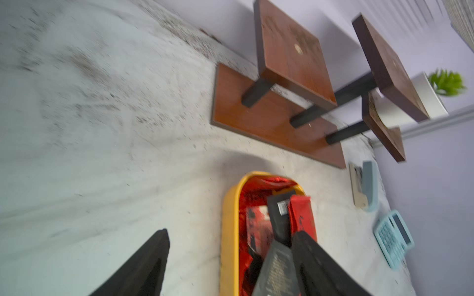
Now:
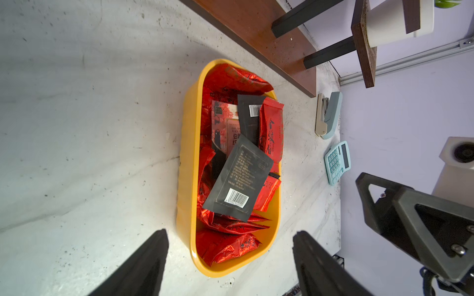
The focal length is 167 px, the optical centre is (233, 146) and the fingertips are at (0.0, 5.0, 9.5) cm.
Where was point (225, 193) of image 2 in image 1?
out of view
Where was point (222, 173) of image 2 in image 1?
[260, 279]
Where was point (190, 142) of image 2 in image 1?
[230, 248]
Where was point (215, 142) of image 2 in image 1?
[251, 246]
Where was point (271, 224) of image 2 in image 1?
out of view
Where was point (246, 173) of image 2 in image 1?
[282, 277]
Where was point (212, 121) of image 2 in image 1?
[247, 227]
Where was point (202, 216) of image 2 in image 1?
out of view
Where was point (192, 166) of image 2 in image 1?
[233, 272]
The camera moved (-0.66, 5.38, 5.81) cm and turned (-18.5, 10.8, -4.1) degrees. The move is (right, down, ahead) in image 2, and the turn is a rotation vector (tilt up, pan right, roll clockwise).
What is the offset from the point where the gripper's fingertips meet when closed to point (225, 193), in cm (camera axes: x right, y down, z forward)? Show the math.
Match in image 1: out of view, so can't triangulate
Estimated depth ≈ 19.4 cm
Right of the camera ≈ -0.9 cm
Down from the camera ≈ 5.2 cm
From the fingertips = (right, down, depth) - fingertips = (-0.9, 5.2, 19.4) - (0.0, 5.0, 9.5) = (-0.9, 0.2, 9.9) cm
Between the fingers? no
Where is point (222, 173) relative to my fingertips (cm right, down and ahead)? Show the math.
Match in image 1: (260, 279)
Lens distortion: small, but non-square pixels can throw off triangulation
Estimated depth ≈ 18.8 cm
Right of the camera = (x - centre x) × depth / focal length = (222 - 233) × 18.8 / 167 = -1.2 cm
Down from the camera = (y - centre y) × depth / focal length = (173 - 146) × 18.8 / 167 = 3.0 cm
From the fingertips = (right, down, depth) - fingertips = (-1.2, 3.0, 18.8) - (0.0, 5.0, 9.5) = (-1.2, -2.0, 9.3) cm
Between the fingers? no
